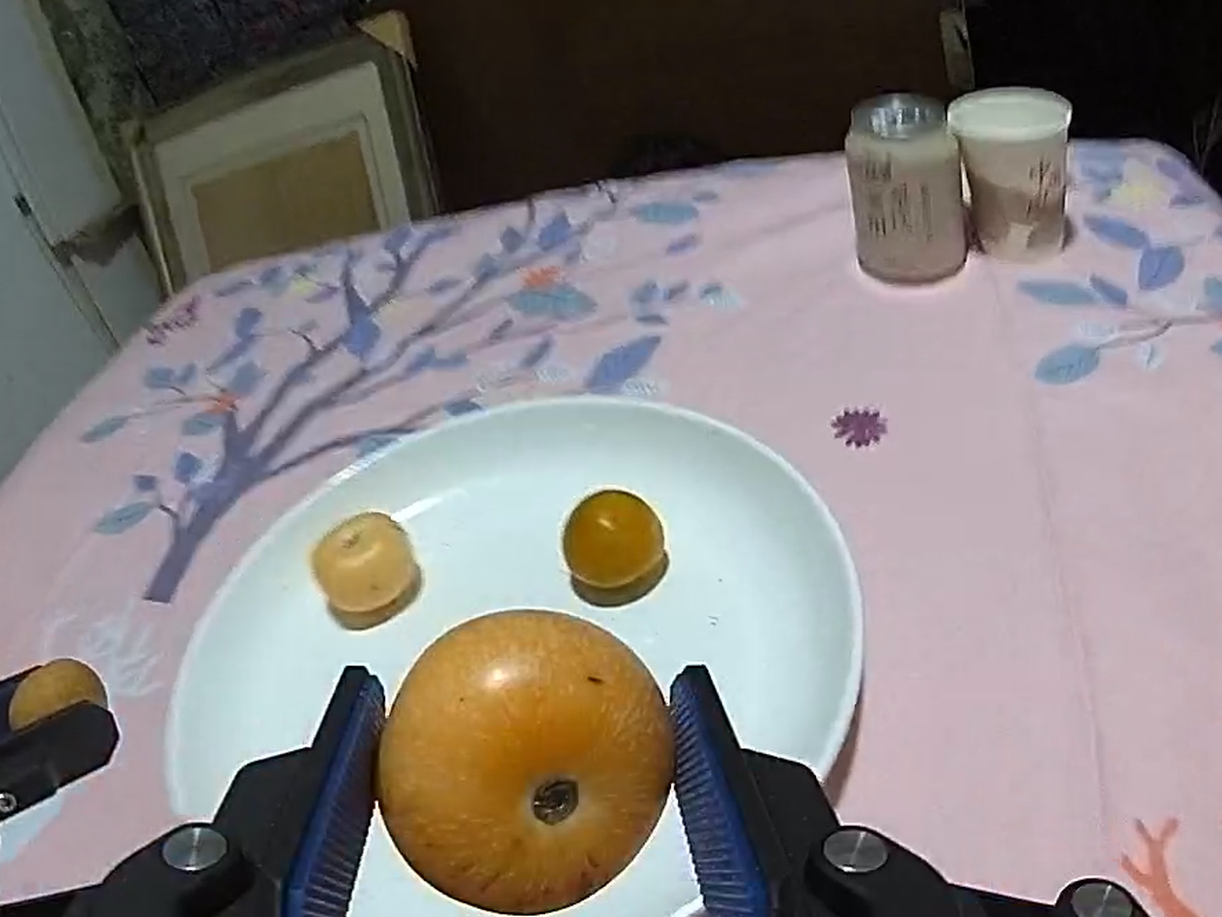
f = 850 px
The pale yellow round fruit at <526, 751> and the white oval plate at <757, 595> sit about 214 mm from each other.
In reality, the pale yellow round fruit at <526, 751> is 40 mm wide.
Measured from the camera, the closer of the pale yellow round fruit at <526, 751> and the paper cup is the pale yellow round fruit.
